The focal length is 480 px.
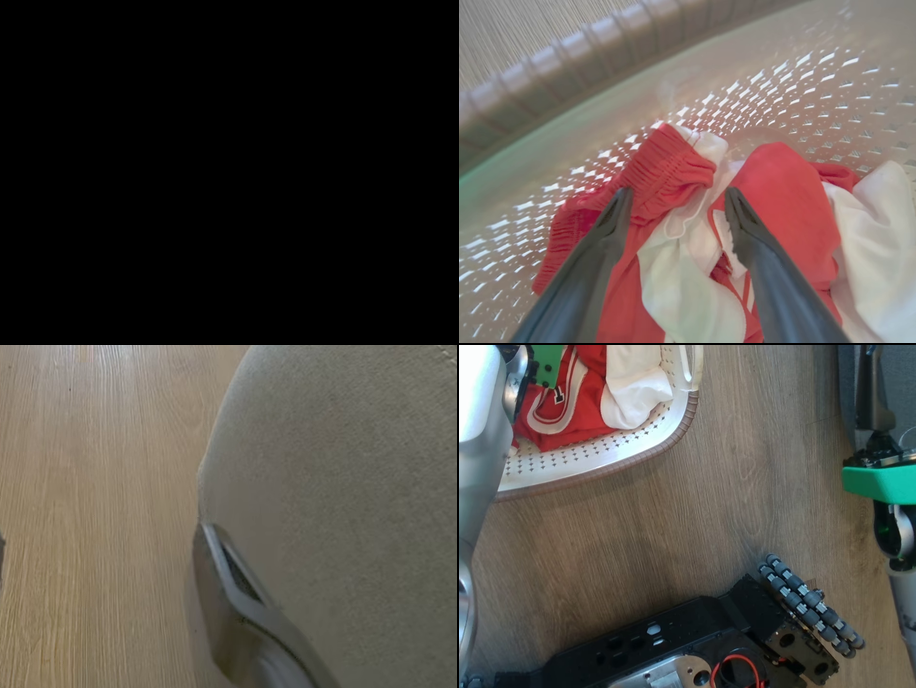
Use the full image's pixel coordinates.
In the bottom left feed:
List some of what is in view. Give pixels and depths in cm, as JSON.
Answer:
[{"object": "seat", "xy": [441, 454], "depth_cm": 21.3}]

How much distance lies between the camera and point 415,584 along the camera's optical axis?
0.699 feet

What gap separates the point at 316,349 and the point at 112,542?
0.30 metres

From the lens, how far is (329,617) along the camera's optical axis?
0.25 meters

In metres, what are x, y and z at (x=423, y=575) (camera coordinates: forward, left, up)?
(0.211, -0.070, -0.021)

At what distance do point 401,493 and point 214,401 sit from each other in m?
0.51

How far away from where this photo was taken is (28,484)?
0.51 meters

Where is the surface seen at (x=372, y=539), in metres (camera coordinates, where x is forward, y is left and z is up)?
(0.234, -0.059, -0.009)

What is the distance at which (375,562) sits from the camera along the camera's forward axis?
0.760 ft

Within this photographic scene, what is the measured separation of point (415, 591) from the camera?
0.21m

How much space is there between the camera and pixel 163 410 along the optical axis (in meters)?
0.66

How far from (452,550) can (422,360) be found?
83 mm

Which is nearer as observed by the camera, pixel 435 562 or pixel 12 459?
pixel 435 562

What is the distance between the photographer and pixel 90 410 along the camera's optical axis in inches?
24.26

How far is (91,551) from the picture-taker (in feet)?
1.59

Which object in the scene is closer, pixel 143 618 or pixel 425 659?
pixel 425 659

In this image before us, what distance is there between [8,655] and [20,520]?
0.473ft
